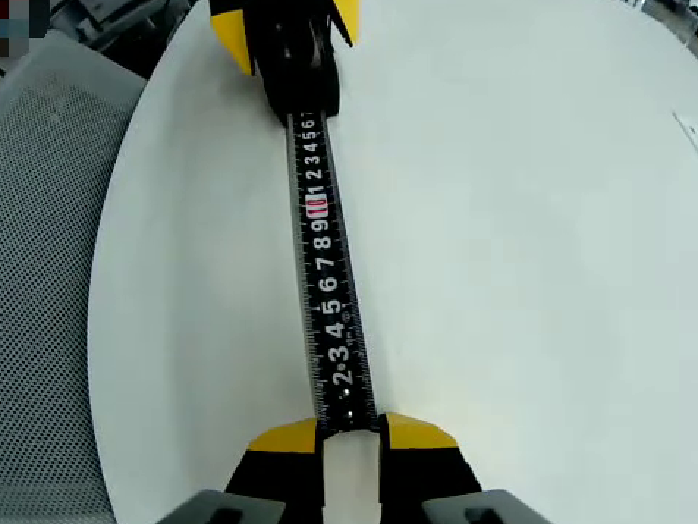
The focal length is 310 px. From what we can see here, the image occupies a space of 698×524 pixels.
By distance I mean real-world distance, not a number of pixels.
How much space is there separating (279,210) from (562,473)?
0.21 meters

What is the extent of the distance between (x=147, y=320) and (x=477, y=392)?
0.595 feet

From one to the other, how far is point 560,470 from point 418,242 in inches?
5.60

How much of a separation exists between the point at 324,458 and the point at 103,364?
15.4 cm

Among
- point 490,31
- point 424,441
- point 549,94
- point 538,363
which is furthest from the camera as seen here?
point 490,31

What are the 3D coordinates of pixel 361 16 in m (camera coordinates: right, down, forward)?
(0.010, -0.241, 0.234)

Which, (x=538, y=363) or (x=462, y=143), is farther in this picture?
(x=462, y=143)

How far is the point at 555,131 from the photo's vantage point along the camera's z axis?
166 mm

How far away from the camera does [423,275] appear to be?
14.4 centimetres

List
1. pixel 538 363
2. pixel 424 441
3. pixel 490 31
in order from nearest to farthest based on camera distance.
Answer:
1. pixel 424 441
2. pixel 538 363
3. pixel 490 31

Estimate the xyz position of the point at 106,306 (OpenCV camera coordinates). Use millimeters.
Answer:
(-164, 28, 160)

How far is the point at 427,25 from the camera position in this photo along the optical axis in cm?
21.9

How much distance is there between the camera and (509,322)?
0.430ft

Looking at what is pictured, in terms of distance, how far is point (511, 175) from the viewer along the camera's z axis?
15.7 centimetres

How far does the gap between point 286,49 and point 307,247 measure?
10.9cm

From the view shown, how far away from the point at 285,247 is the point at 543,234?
138mm

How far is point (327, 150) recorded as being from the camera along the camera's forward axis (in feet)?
0.51

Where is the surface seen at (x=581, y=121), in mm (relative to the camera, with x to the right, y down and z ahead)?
(175, -109, 168)

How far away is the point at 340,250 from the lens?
135 mm

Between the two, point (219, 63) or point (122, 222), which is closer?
point (122, 222)

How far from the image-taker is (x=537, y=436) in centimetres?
11.0

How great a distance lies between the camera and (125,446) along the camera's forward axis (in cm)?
12.7

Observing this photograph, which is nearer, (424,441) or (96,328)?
(424,441)
